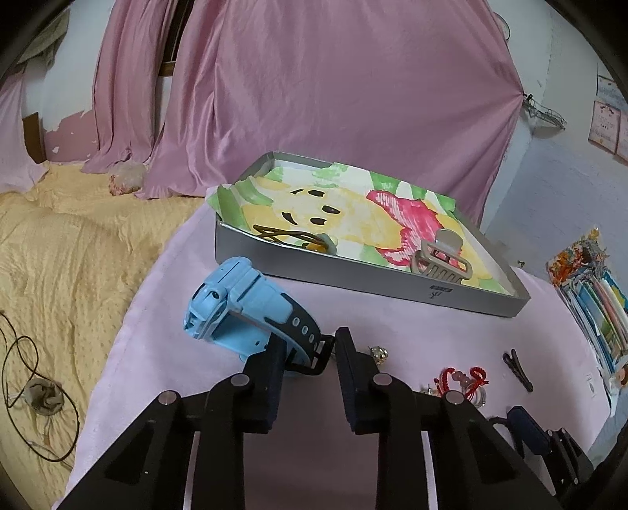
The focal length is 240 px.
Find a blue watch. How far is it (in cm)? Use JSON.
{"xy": [243, 310], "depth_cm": 10.0}
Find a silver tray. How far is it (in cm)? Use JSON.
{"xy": [353, 283], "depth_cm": 18.2}
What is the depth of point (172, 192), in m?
0.67
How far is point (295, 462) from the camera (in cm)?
9.1
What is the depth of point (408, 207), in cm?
35.8
